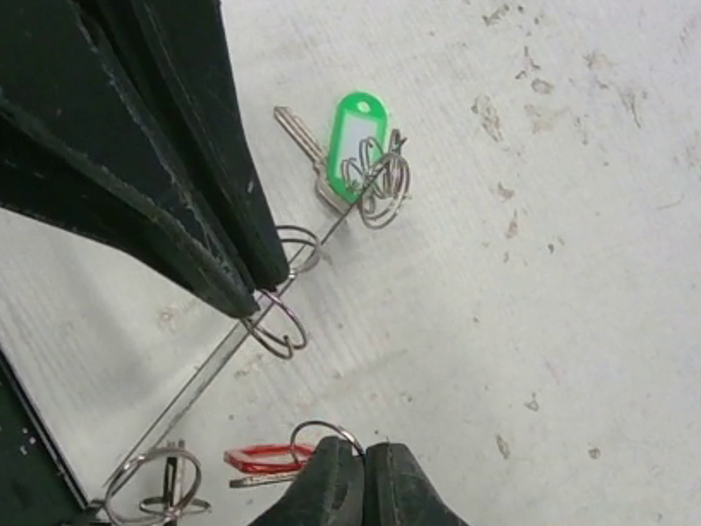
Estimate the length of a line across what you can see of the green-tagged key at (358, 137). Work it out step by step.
Real span ≈ 4.9 cm
Edges: (348, 202), (366, 93)
Span in the image = √((366 - 348)² + (202 - 93)²) = 110 px
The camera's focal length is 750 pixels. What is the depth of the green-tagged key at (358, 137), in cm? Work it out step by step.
Depth = focal length · real span / span in the image = 750 · 4.9 / 110 = 33.4 cm
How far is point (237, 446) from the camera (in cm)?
29.7
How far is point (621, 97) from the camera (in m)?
0.36
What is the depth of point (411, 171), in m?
0.33
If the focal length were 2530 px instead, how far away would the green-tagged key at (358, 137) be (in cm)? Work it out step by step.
Depth = focal length · real span / span in the image = 2530 · 4.9 / 110 = 112.7 cm
